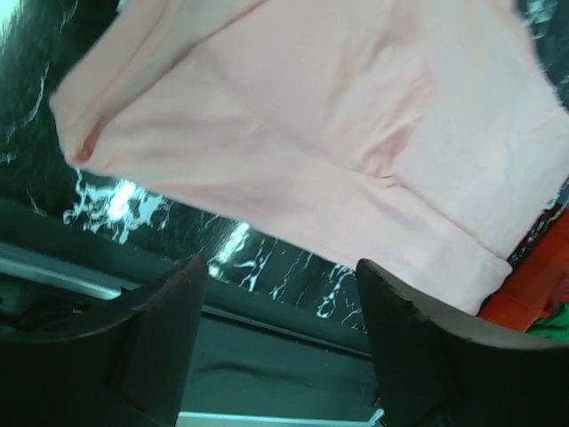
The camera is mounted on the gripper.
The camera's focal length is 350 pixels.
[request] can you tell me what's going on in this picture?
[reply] a pale pink piece of fabric lies on a shiny dark counter with white veins, with two black gripper fingers at the bottom and something red and green at the right edge.
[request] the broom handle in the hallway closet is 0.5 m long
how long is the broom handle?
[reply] the broom handle is 0.5 m long.
[request] What's the depth of the salmon-orange t-shirt at pixel (356, 133) in this frame?
[reply] Approximately 0.323 metres.
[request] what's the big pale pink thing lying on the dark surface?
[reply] a piece of fabric, maybe a shirt
[request] How far does point (282, 115) lie from the point of view of this shot?
[reply] The depth is 0.280 metres.
[request] Measure how far the salmon-orange t-shirt at pixel (356, 133) and point (421, 295) are from each other.
[reply] About 0.248 metres, straight-line.
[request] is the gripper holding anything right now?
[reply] no, its fingers are open and there's nothing between them.
[request] How far is point (461, 14) from me, looking through this camera?
[reply] 0.330 metres or so.
